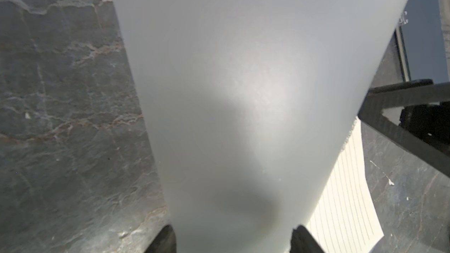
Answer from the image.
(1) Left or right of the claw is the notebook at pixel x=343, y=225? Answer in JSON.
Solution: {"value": "right"}
